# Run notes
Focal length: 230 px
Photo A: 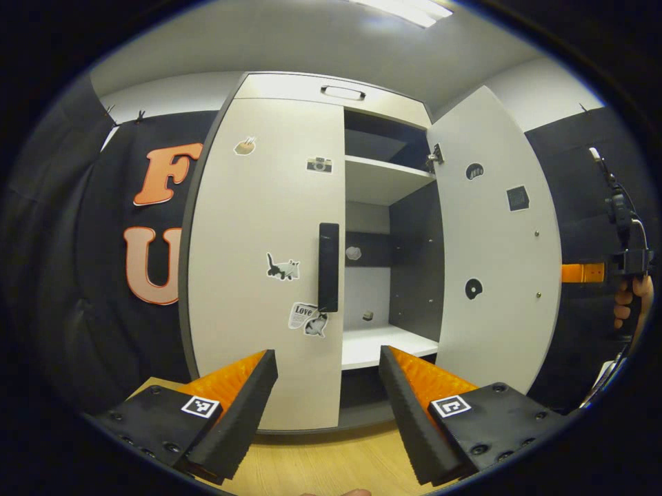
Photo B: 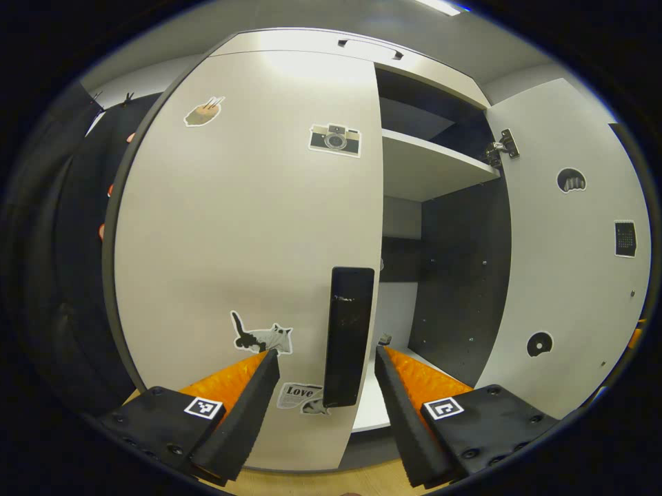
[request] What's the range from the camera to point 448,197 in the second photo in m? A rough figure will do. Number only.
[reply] 0.43
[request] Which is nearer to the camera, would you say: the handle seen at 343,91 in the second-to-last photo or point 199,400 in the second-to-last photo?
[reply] point 199,400 in the second-to-last photo
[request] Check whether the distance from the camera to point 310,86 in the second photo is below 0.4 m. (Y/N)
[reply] Y.
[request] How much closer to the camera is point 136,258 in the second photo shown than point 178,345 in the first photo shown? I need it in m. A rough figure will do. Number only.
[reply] 0.48
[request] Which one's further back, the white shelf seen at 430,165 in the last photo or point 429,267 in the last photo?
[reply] point 429,267 in the last photo
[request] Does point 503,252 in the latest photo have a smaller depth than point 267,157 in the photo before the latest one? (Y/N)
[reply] Y.
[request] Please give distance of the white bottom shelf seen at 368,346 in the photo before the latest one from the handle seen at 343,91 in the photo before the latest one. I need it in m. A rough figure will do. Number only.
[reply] 0.73
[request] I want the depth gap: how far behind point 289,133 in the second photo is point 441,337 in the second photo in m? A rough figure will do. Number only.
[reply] 0.23
